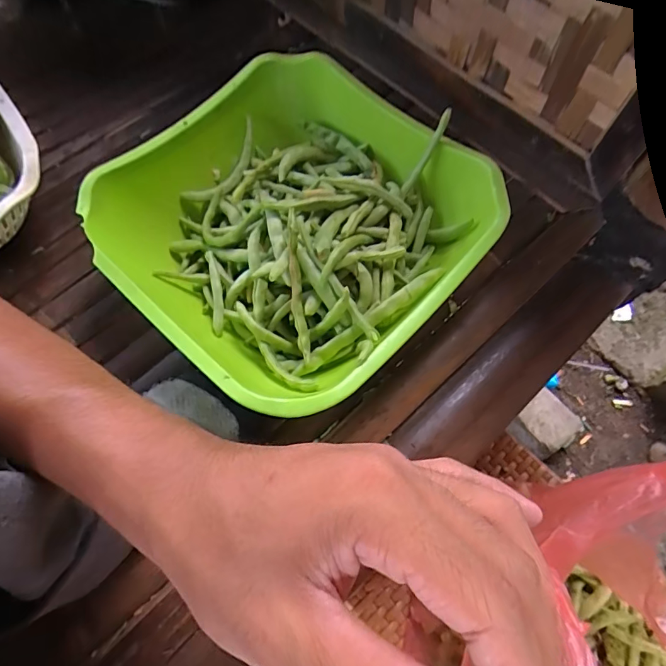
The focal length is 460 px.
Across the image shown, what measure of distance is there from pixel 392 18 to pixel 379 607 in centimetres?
63.1

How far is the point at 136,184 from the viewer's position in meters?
0.42

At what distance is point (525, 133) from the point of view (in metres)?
0.47

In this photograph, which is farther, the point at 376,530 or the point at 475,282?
the point at 475,282

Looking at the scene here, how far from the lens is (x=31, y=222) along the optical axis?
49.1cm

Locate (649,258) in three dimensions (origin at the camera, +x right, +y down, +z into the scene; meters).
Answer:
(0.309, -0.073, 0.451)

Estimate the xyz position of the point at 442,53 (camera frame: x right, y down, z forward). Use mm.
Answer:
(118, -301, 498)

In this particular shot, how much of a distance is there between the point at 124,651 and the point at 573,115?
0.58m

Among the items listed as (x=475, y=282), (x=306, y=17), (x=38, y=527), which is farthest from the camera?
(x=306, y=17)

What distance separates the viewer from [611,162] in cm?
43.4

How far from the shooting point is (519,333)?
435 millimetres

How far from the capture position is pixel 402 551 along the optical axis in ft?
0.38

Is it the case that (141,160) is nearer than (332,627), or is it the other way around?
(332,627)

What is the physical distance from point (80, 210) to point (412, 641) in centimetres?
50.3

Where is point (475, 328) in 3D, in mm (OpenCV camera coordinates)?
(132, -4, 429)

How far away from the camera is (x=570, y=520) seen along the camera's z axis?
0.30 m

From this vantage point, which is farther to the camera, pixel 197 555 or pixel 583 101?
pixel 583 101

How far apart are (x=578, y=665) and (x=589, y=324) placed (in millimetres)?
289

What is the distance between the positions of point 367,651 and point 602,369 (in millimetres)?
1156

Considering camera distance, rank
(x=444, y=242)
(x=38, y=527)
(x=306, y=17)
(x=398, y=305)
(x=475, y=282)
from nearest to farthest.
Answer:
(x=38, y=527)
(x=398, y=305)
(x=444, y=242)
(x=475, y=282)
(x=306, y=17)

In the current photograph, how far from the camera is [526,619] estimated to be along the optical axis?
4.36 inches

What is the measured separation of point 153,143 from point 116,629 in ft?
1.27

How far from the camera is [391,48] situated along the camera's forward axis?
0.54 metres
